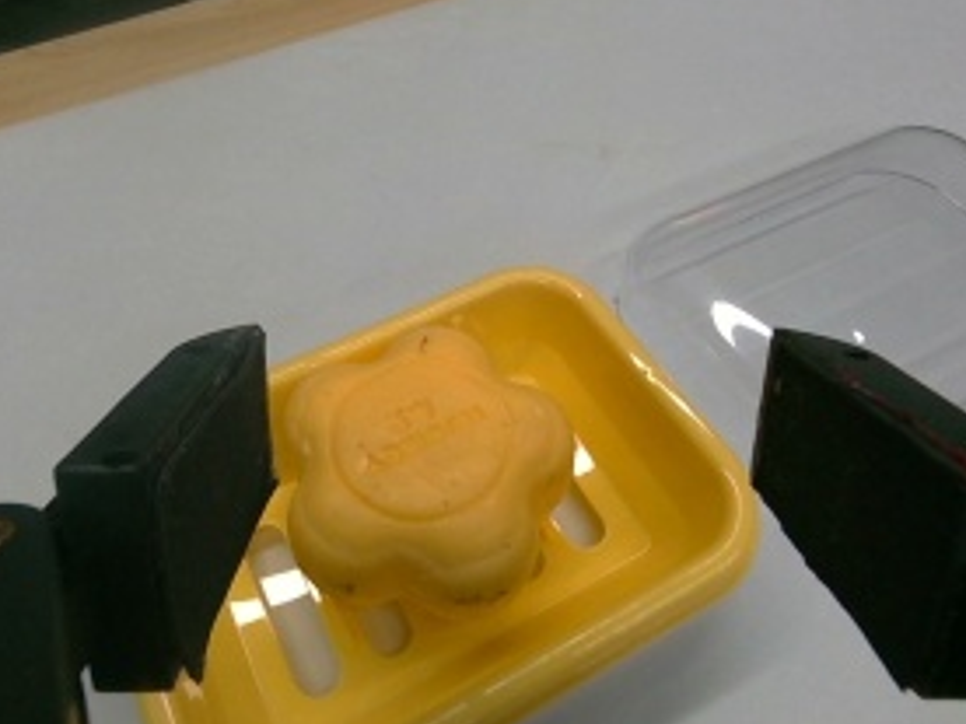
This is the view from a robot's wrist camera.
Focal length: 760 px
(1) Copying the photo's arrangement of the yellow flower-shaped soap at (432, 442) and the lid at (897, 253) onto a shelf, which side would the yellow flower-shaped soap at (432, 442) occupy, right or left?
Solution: Left
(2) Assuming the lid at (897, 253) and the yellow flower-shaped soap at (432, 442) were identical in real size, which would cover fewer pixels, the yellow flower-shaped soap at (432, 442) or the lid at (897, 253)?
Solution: The lid
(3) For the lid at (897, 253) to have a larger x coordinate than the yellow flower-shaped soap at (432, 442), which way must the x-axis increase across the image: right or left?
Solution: Right
